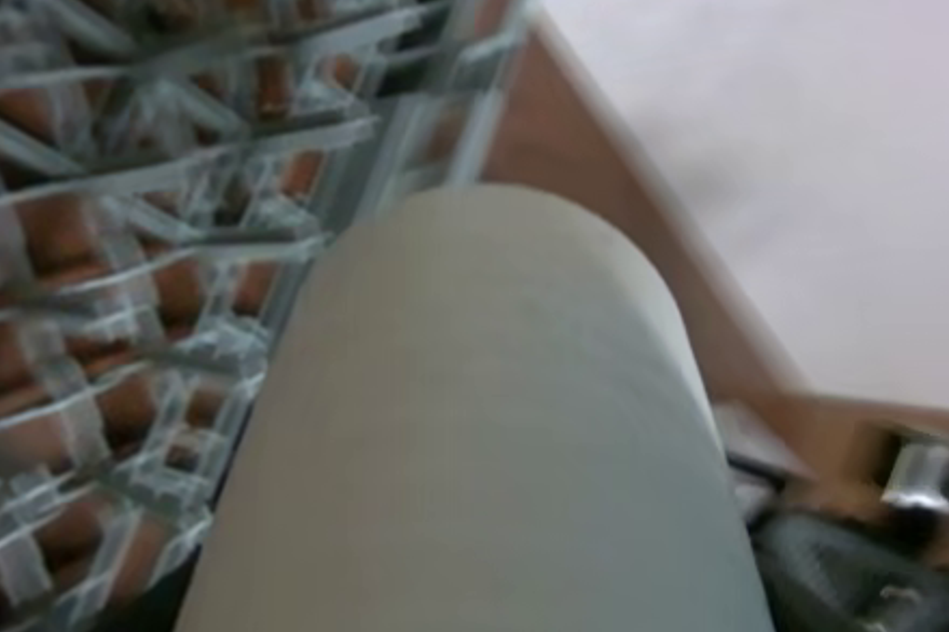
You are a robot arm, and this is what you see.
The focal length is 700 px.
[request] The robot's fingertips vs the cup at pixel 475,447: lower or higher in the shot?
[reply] Lower.
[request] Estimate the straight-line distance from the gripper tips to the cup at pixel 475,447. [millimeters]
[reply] Roughly 31 millimeters.
